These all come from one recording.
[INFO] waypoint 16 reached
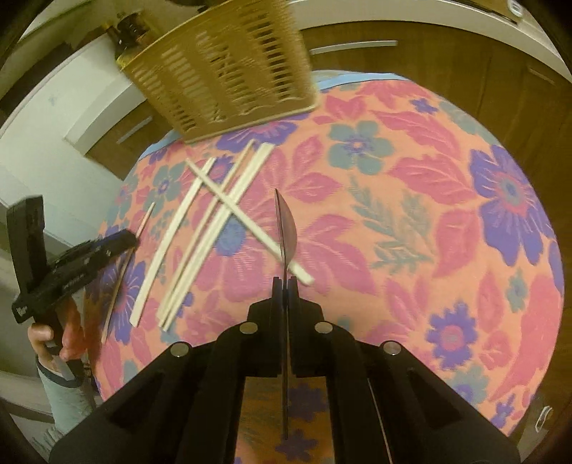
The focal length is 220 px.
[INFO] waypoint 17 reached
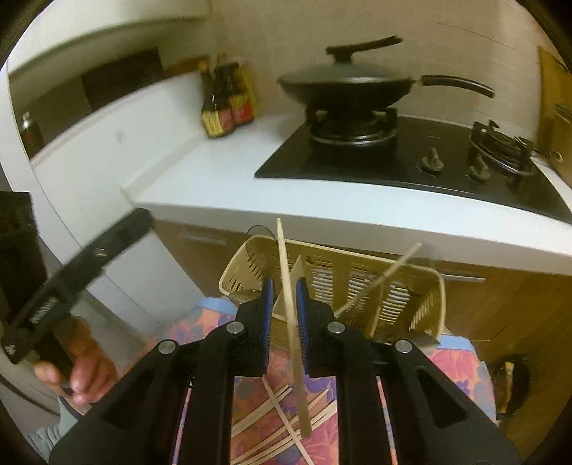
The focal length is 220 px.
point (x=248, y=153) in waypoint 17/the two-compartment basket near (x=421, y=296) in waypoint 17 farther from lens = point (x=248, y=153) in waypoint 17
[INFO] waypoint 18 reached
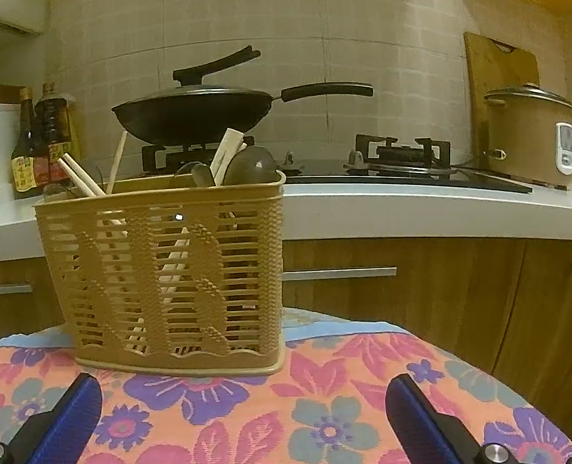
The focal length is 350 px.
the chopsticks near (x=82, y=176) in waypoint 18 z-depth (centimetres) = 22.8
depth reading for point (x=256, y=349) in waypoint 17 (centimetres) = 7.1
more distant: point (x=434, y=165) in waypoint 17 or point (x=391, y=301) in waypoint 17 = point (x=434, y=165) in waypoint 17
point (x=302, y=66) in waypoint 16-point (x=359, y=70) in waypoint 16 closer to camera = point (x=302, y=66) in waypoint 16
